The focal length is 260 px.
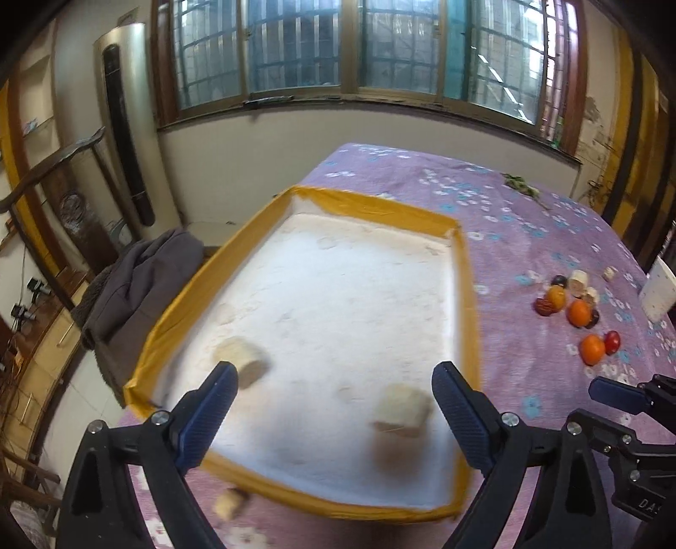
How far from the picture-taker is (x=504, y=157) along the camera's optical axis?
1.02 m

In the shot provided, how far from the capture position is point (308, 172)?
1.39 metres

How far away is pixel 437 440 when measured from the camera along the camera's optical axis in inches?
6.01

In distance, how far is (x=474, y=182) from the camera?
0.51m

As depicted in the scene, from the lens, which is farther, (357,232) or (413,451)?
(357,232)

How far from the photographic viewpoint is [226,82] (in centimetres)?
122.7

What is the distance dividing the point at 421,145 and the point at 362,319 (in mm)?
1259

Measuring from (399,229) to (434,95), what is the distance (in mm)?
1247

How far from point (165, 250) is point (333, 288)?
25.66 inches

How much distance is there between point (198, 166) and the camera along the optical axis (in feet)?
4.78

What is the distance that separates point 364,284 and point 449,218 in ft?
0.47

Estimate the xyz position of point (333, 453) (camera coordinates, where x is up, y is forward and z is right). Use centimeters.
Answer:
(-10.8, 14.8, 0.0)

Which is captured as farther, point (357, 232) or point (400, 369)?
point (357, 232)

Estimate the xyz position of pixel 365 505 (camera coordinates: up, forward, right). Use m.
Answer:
(-0.136, 0.122, 0.020)

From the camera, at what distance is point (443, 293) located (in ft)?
0.84

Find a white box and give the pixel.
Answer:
(657, 293)

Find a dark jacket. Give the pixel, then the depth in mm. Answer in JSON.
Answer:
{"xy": [140, 278], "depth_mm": 548}

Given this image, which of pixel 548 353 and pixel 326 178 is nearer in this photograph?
pixel 548 353

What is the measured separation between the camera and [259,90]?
4.028 feet
